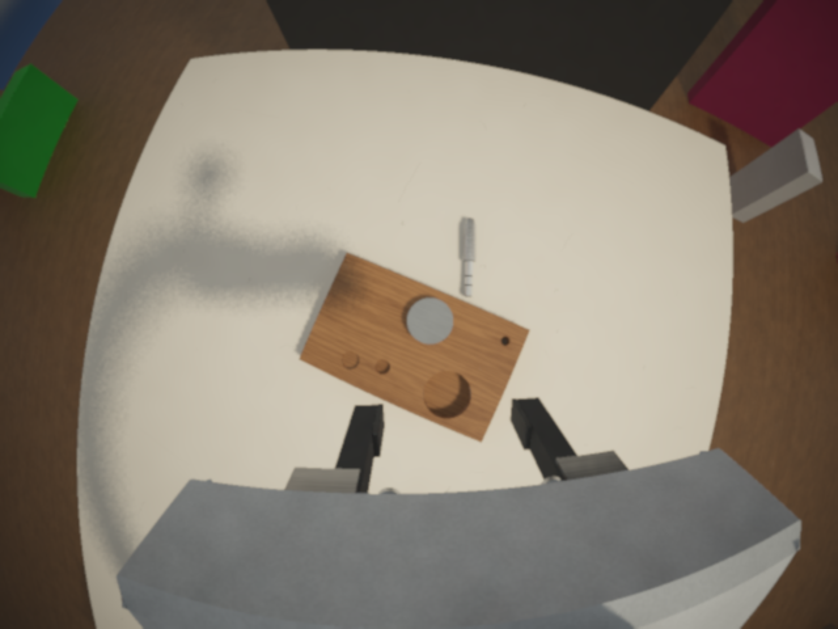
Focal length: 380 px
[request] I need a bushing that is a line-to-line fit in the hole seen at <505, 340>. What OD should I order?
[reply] 0.7 cm
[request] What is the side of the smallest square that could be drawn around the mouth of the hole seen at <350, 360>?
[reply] 1.4 cm
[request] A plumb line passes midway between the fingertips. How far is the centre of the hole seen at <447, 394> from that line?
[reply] 0.9 cm
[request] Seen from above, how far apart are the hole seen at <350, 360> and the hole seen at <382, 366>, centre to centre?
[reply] 2.6 cm
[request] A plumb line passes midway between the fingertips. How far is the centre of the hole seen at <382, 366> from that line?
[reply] 4.9 cm
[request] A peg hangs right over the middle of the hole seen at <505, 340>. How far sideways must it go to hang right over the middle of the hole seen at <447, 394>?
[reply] 6.1 cm
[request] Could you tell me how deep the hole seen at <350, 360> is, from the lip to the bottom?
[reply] 0.3 cm
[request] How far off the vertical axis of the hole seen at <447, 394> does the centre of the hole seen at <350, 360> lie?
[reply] 8.0 cm
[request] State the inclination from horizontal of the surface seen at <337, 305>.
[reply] 0°
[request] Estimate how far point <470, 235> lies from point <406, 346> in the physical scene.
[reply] 10.4 cm
